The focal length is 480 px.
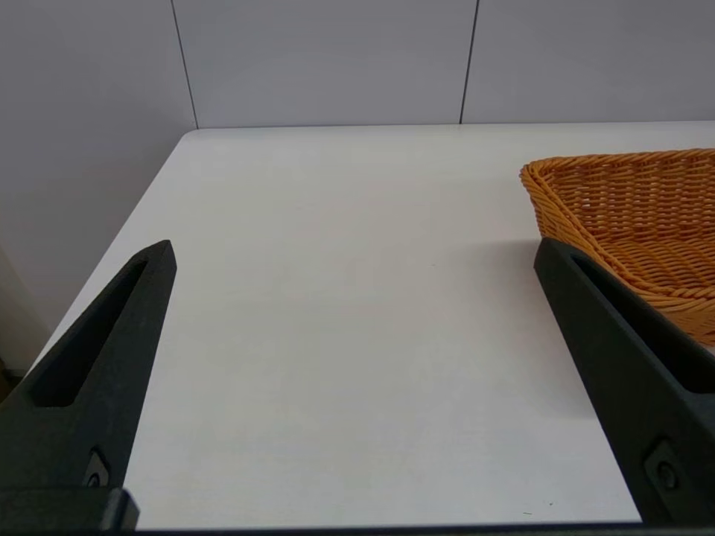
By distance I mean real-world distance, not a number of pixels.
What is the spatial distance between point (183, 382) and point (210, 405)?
0.103 ft

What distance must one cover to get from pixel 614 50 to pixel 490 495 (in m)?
0.64

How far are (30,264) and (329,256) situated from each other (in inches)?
27.68

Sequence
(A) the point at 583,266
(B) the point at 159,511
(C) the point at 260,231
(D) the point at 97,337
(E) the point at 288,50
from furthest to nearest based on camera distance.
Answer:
(E) the point at 288,50 → (C) the point at 260,231 → (B) the point at 159,511 → (A) the point at 583,266 → (D) the point at 97,337

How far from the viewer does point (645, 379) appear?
8.4 centimetres

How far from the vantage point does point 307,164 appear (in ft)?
2.05

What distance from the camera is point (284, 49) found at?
2.137 ft

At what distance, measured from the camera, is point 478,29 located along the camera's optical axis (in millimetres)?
651

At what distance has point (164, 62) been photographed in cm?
65.1

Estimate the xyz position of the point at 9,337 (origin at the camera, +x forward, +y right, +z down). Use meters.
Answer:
(0.984, -0.755, 0.151)

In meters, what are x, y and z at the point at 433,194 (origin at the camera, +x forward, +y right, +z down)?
(0.569, 0.087, -0.085)

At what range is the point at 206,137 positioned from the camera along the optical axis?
688 millimetres

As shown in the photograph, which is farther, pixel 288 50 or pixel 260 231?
pixel 288 50

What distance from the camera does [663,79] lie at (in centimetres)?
70.9

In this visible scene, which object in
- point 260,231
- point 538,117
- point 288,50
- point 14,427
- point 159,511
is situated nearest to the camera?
point 14,427

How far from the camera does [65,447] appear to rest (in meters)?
0.06

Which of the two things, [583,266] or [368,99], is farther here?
[368,99]

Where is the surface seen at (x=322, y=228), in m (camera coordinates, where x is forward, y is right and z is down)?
(0.512, -0.039, -0.042)

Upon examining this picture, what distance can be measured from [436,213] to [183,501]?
38.0cm

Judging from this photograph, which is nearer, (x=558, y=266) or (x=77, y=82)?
(x=558, y=266)

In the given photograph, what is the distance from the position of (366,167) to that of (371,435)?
1.252ft

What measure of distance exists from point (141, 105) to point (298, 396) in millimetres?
550

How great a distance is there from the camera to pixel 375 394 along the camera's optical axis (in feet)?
1.15
